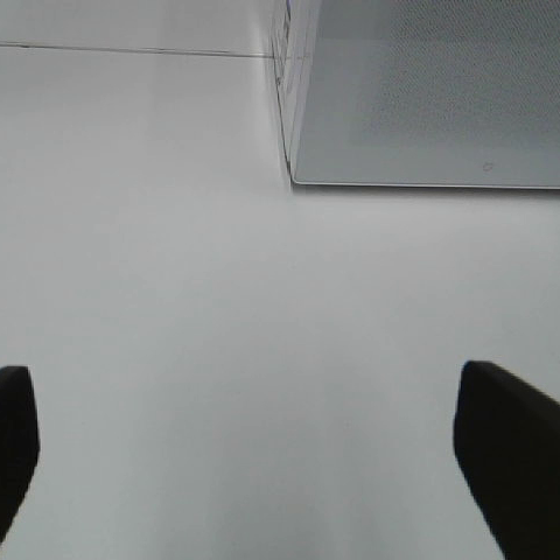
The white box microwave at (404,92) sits 38.7cm from the gripper's fingertips.
